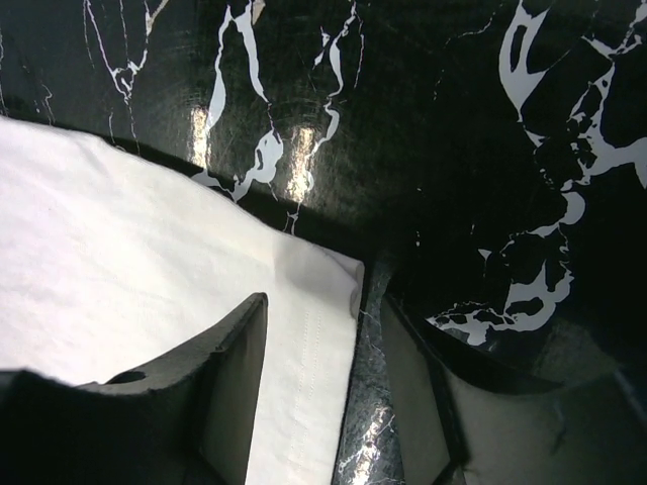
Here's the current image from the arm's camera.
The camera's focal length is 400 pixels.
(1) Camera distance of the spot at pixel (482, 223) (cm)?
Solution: 12.8 centimeters.
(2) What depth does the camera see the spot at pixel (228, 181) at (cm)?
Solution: 16.0 centimeters.
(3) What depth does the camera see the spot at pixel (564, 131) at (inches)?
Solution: 4.3 inches.
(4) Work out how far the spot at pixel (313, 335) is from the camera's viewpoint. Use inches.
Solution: 6.7 inches.
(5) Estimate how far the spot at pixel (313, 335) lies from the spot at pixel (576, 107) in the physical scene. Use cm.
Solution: 12.4 centimeters.
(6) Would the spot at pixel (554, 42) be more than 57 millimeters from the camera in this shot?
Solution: Yes.
